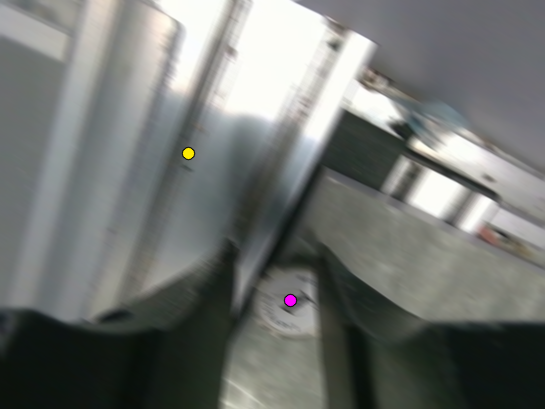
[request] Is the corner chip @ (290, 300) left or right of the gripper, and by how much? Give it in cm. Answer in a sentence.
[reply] The left-right offset of the corner chip @ (290, 300) with respect to the end effector is 0.5 centimeters to the right.
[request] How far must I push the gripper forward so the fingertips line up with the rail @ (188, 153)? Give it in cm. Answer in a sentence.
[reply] The fingertips would come level with the rail @ (188, 153) after a forward move of 1.9 centimeters.
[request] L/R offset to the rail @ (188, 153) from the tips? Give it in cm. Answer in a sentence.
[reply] The lateral move that lines the hand up with the rail @ (188, 153) is 3.2 centimeters to the left.
